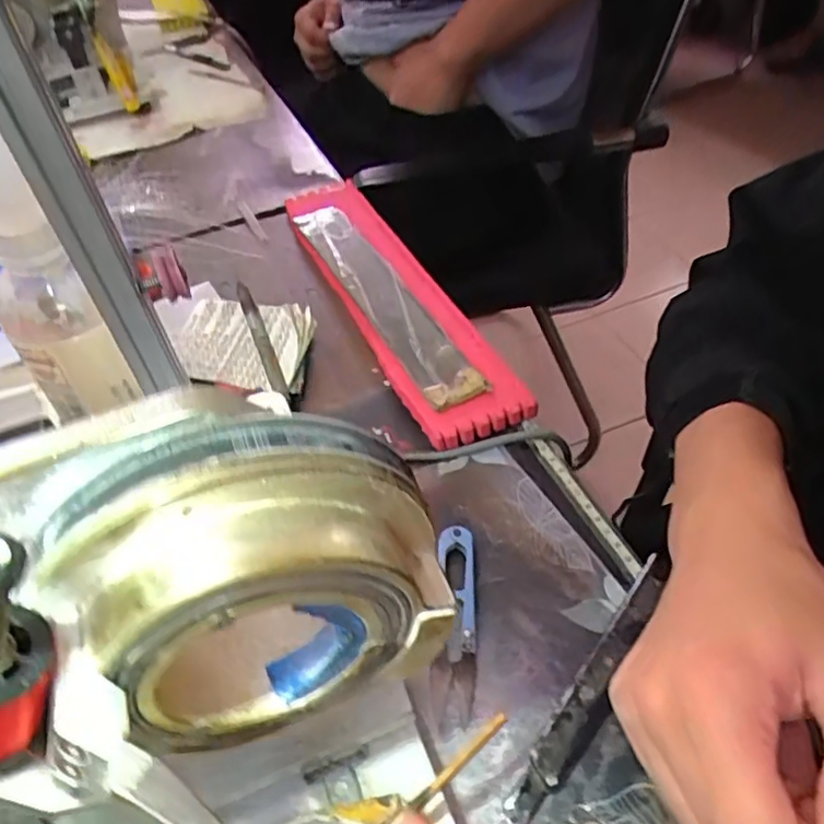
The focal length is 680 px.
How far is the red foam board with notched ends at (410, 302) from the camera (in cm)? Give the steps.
Opposite edges: (318, 189), (491, 436)
True span ≈ 23.9 cm
Span in pixels = √((491 - 318)² + (436 - 189)²) = 302 px
Depth = focal length × true span / span in pixels = 680 × 23.9 / 302 = 53.8 cm
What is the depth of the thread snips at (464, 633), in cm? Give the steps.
Opposite edges: (460, 524), (450, 731)
True span ≈ 11.0 cm
Span in pixels = √((460 - 450)² + (731 - 524)²) = 207 px
Depth = focal length × true span / span in pixels = 680 × 11.0 / 207 = 36.1 cm
